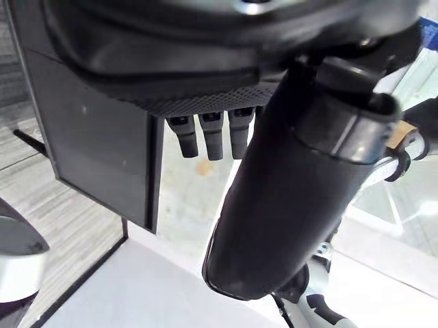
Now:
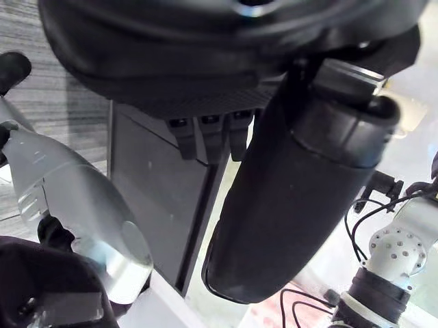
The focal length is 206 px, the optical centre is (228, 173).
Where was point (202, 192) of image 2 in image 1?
[148, 131]
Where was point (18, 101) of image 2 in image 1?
out of view
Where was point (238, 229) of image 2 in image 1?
on the gripper
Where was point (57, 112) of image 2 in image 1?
out of view
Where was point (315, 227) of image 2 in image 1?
on the gripper
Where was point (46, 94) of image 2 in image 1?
out of view
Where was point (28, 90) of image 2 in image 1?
out of view
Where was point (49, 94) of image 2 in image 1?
out of view
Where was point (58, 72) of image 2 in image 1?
out of view
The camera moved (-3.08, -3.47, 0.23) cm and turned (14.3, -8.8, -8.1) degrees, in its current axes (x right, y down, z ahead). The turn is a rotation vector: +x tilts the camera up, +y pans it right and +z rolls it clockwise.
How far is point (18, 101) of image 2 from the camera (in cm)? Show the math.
In image 1: out of view, so can't triangulate
Depth ≈ 56.6 cm
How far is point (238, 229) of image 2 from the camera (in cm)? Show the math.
In image 1: it moves with the camera, so can't triangulate
Depth ≈ 6.3 cm
